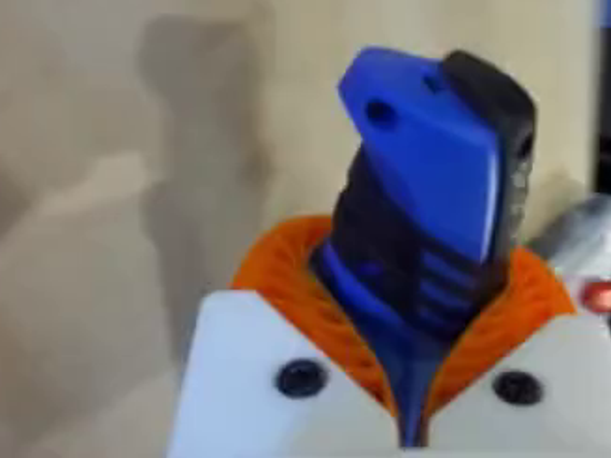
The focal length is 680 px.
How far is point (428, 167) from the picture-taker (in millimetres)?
149

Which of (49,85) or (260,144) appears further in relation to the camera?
(260,144)

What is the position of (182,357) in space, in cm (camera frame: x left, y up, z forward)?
(4.4, -4.7, 26.3)

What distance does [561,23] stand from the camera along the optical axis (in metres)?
0.404

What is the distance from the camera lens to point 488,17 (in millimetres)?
337

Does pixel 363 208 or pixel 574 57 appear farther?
pixel 574 57

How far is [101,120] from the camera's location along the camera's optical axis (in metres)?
0.202

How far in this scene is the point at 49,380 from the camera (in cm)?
22.4

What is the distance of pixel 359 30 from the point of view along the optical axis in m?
0.268

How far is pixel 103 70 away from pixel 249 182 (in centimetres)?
7.3

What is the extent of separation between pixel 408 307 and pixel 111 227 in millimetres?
101

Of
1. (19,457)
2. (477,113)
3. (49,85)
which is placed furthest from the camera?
(19,457)

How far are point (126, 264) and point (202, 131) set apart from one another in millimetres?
49

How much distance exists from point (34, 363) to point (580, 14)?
1.216 feet

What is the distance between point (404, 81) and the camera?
5.99 inches

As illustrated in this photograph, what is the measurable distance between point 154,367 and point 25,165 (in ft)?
0.307

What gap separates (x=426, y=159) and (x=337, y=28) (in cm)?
12.7

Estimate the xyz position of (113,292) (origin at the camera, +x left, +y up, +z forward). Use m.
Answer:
(0.060, -0.020, 0.228)

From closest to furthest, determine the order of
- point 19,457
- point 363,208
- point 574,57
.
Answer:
point 363,208 < point 19,457 < point 574,57

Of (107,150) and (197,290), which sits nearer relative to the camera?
(107,150)

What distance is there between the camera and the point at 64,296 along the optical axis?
216 millimetres

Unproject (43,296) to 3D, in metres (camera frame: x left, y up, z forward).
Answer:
(0.074, -0.019, 0.211)

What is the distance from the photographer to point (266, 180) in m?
0.260
